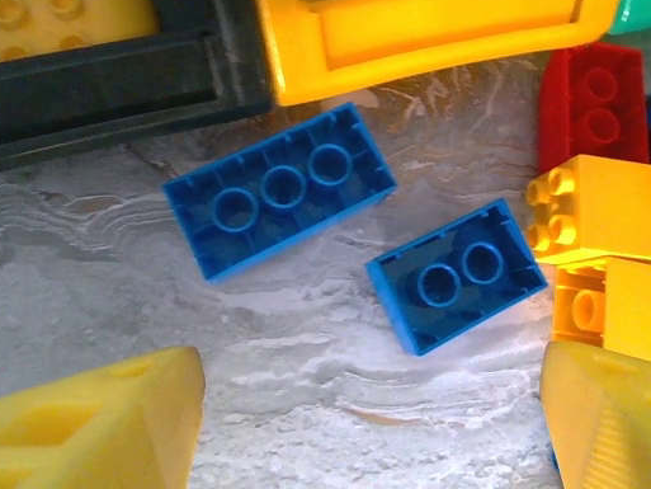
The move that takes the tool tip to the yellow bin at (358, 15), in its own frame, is 0.4 centimetres to the left, 5.4 centimetres up and 8.2 centimetres forward.
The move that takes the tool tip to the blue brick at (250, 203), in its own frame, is 3.6 centimetres to the left, 0.1 centimetres up and 6.5 centimetres forward.
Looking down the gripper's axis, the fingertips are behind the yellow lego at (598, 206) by 7.0 centimetres.
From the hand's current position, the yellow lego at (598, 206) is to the right.
